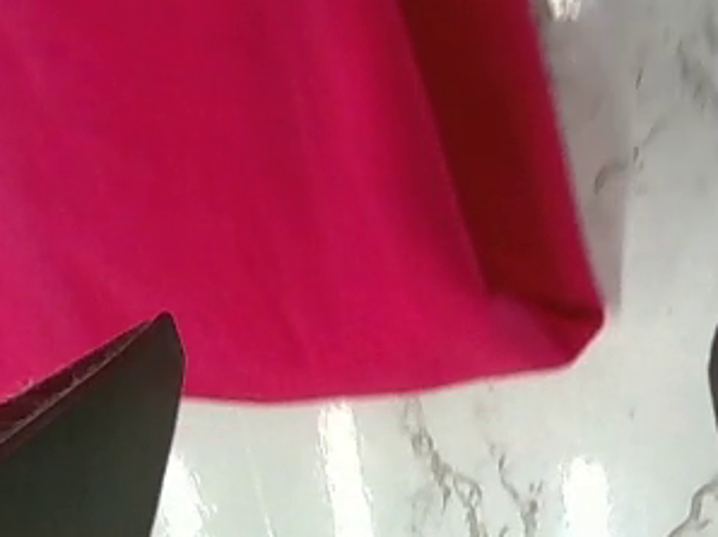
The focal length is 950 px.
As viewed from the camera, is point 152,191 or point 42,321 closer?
point 152,191

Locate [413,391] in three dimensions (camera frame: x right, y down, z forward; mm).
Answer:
(13, 29, 228)

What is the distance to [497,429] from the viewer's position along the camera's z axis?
23.4 centimetres

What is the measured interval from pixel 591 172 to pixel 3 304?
0.176m

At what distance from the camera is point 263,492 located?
0.960 ft

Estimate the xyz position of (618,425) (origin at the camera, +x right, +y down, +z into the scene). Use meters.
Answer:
(0.060, 0.036, 0.214)

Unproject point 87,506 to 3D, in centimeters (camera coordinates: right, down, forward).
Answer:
(-3.2, 2.8, 11.7)

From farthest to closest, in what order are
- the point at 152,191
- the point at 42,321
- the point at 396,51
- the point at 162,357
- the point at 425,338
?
the point at 42,321
the point at 152,191
the point at 425,338
the point at 396,51
the point at 162,357

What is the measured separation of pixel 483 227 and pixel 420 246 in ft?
0.050

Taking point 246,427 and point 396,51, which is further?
point 246,427

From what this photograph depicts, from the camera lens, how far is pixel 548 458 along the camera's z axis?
23.0cm

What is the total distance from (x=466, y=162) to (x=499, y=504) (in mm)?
99

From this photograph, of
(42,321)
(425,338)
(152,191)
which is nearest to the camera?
(425,338)

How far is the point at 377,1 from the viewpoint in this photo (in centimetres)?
18.4

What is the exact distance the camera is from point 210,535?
0.317 m

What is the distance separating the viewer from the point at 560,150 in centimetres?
18.9

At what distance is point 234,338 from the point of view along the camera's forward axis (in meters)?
0.241

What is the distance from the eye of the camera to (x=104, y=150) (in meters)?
0.237

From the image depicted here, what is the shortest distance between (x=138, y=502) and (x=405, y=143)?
0.304 feet

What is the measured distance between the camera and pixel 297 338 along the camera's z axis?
9.19 inches

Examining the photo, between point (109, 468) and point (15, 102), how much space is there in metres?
0.149

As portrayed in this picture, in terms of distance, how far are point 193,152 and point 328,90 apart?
0.141 feet

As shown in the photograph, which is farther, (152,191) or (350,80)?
(152,191)
